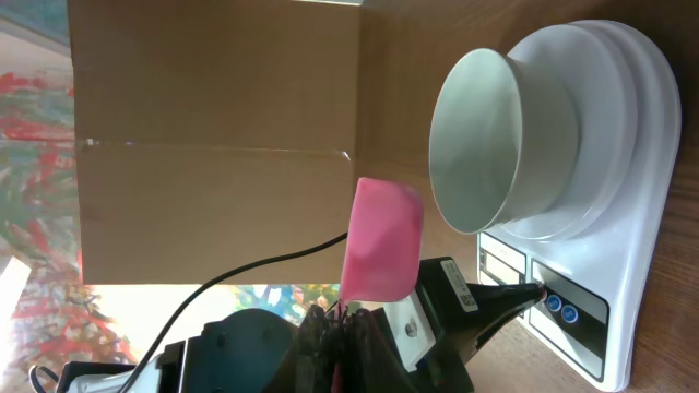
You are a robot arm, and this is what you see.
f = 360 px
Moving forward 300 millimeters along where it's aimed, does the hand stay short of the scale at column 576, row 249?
nope

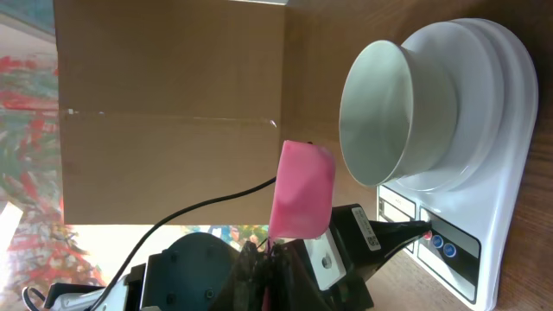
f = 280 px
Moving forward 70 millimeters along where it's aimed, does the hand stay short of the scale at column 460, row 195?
yep

